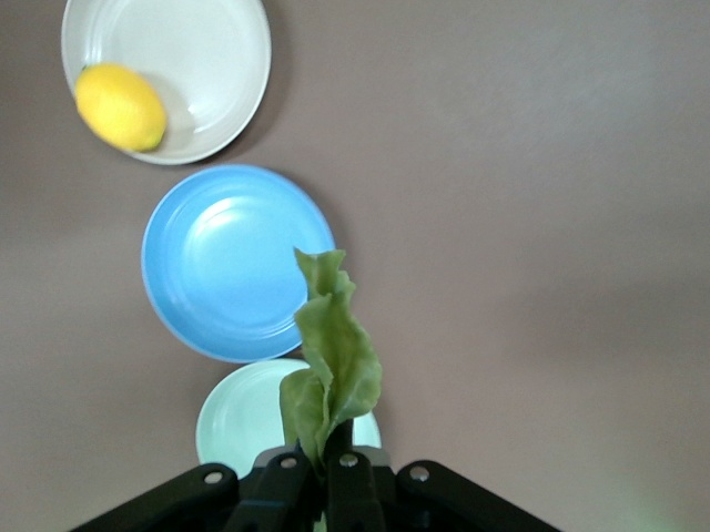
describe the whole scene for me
Three round plates, white, blue and pale mint green, sit in a rough line on the left side of a plain grey-brown surface. A yellow lemon rests on the white plate, and a black gripper at the bottom holds a green leaf that looks like lettuce. The right side of the surface is empty.
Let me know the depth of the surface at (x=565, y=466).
46 cm.
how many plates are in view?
Three plates
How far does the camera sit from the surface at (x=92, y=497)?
Around 52 cm.
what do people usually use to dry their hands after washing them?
A towel
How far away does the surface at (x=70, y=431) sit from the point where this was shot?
It's roughly 51 cm from the lens.
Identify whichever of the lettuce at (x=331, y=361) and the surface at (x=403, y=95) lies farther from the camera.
Farther: the surface at (x=403, y=95)
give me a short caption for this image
Gripper holding a leaf near colored plates
